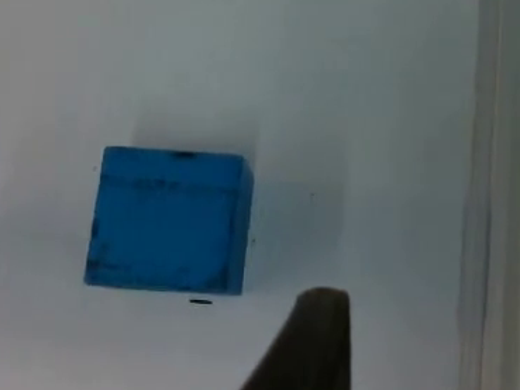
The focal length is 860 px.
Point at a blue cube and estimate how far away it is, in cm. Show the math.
Position in the image: (171, 207)
Edge pixels: (164, 289), (174, 151)
Apparent size = √((174 - 164)² + (289 - 151)²) = 138 px
Real size ≈ 4.8 cm
Depth = focal length · real size / apparent size = 860 · 4.8 / 138 = 29.9 cm
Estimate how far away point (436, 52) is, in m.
0.370
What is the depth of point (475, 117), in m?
0.363
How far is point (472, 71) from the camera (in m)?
0.368
